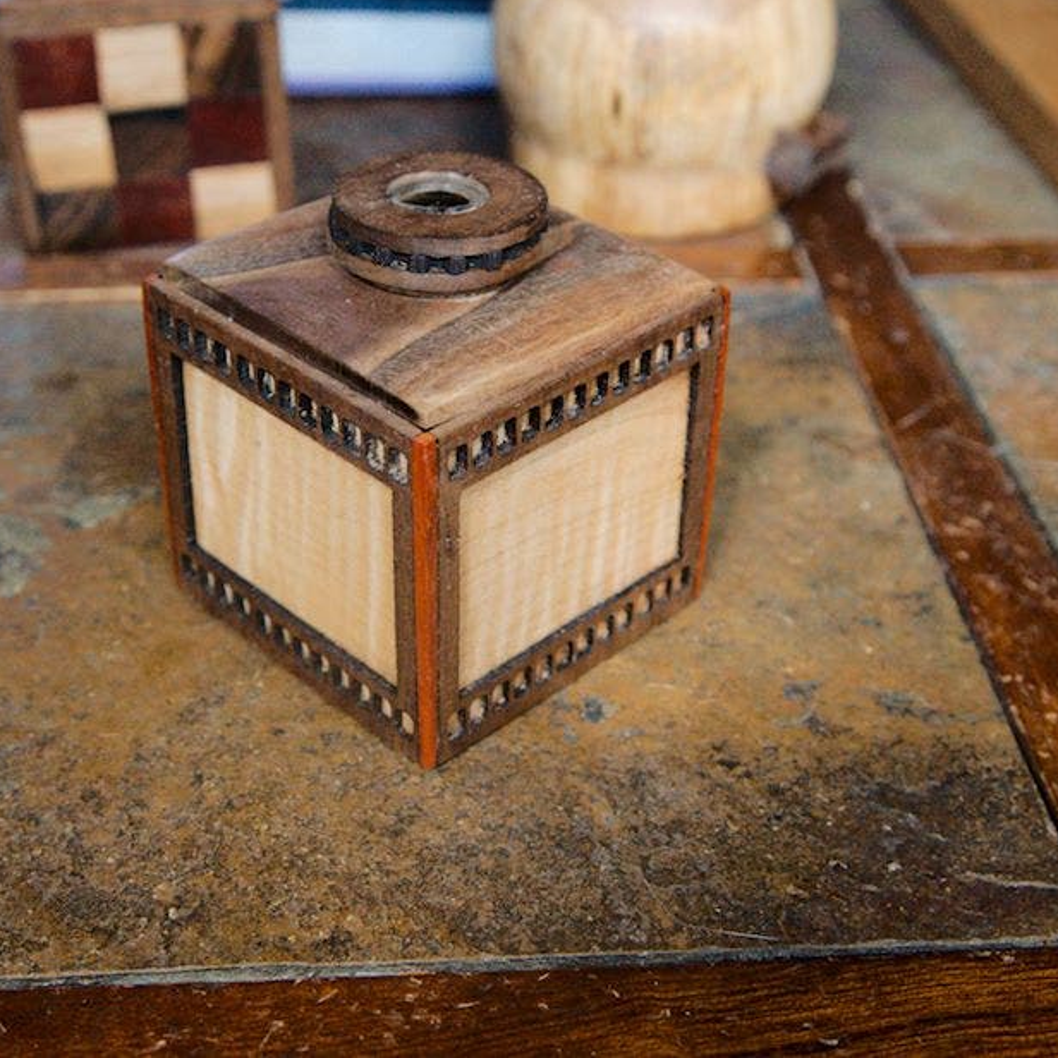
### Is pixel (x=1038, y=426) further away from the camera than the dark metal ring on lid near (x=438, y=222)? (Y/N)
Y

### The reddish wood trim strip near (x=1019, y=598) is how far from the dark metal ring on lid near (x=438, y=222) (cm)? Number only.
20.3

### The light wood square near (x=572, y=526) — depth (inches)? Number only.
26.2

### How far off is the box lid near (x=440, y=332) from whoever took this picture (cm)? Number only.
63.3

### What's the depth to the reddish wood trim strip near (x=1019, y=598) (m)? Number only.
0.727

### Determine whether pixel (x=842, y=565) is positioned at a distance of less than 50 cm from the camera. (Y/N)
N

